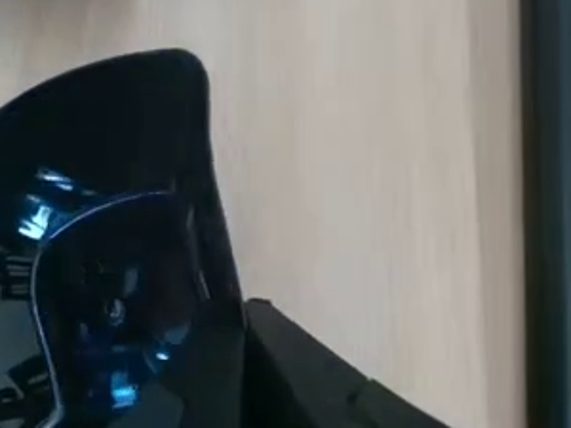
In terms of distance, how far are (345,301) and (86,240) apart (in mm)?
126

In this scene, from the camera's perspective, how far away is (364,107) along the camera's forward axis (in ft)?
0.76

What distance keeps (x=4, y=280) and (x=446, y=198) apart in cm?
17.1

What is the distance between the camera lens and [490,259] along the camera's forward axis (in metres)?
0.24

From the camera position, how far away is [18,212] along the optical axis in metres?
0.11

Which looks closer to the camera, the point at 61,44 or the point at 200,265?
the point at 200,265

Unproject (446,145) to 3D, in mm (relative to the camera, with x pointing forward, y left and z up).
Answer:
(242, -56, 24)

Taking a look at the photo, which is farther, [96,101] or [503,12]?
[503,12]

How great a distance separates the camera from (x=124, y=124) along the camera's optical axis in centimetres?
11.2

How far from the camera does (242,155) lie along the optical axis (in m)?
0.21

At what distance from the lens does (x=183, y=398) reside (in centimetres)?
6.8

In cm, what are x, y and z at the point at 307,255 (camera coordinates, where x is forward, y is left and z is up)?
(21.6, -0.6, -1.4)

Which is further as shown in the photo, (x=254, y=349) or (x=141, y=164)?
(x=141, y=164)

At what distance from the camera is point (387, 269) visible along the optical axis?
0.23 m

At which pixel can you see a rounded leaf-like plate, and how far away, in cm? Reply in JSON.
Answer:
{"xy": [40, 290], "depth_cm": 10.5}

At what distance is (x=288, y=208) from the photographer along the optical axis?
0.22m

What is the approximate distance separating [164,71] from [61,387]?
60 mm

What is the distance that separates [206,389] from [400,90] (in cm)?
18.6
